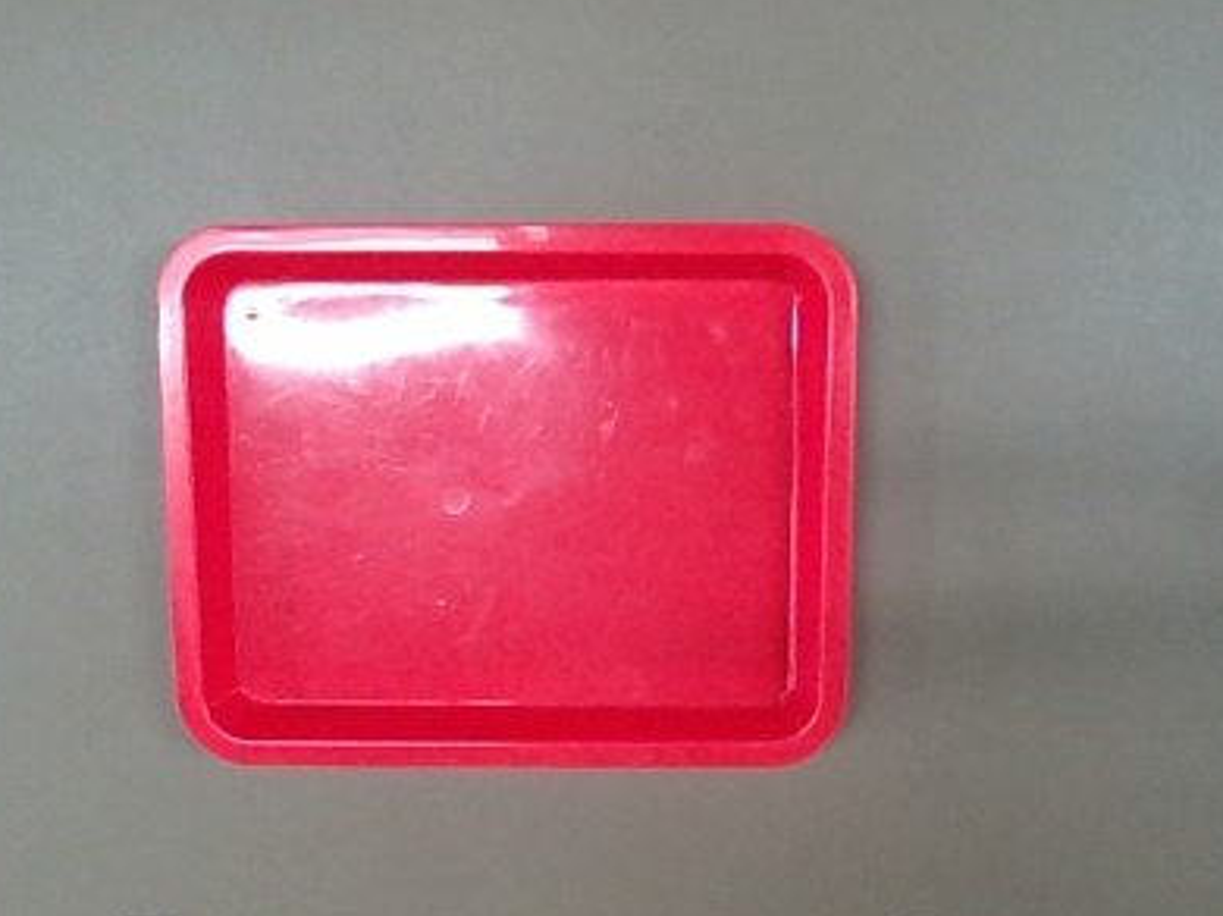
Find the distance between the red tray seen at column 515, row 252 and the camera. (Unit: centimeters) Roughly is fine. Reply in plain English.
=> From the viewpoint of this photo, the red tray seen at column 515, row 252 is 58 centimeters away.
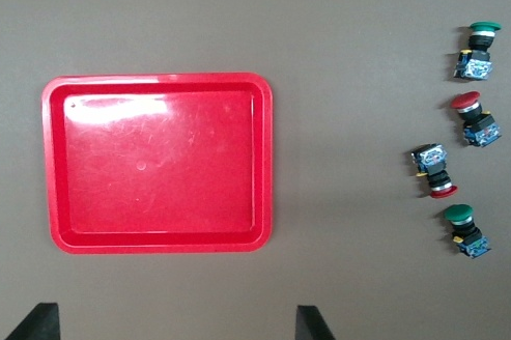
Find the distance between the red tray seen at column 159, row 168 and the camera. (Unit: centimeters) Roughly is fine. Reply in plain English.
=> From the viewpoint of this photo, the red tray seen at column 159, row 168 is 62 centimeters away.
